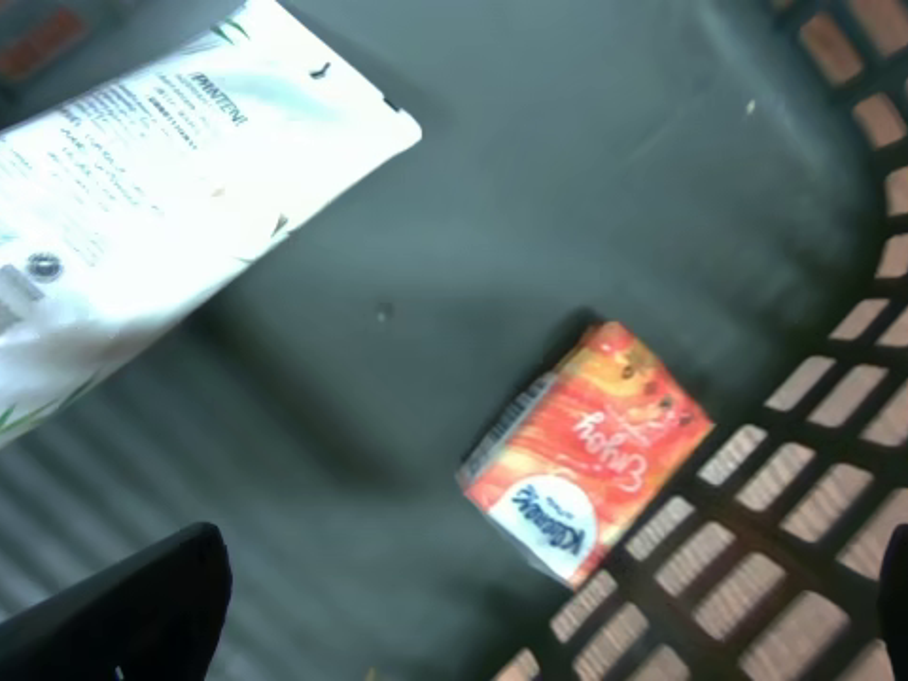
Operator: How broad is the packet at <577, 454>?
Robot: The packet at <577, 454>: about 7.6 cm.
Operator: Can you tell how far the packet at <577, 454> is from the camera?
Robot: 20.3 cm, roughly.
